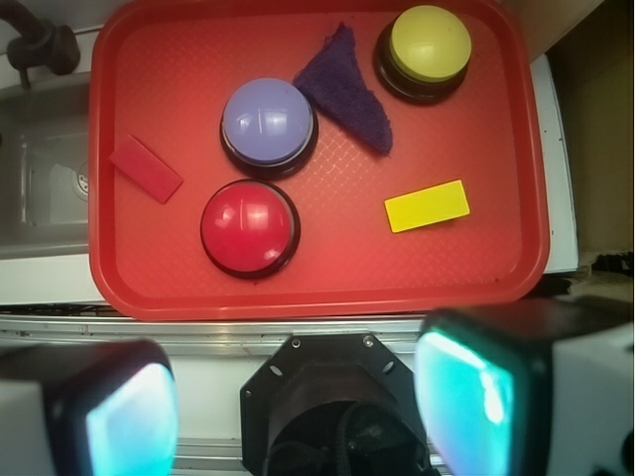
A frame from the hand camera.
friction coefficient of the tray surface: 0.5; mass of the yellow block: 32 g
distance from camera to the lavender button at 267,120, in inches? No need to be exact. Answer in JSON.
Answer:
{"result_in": 10}
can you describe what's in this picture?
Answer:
a red tray holds three round push buttons, a couple of blocks and a piece of purple cloth, with a sink to the left and part of a gripper at the bottom.
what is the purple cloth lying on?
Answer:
the purple cloth is lying on the red tray.
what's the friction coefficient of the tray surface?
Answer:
the tray surface has a friction coefficient of 0.5.
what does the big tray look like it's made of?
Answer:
textured plastic
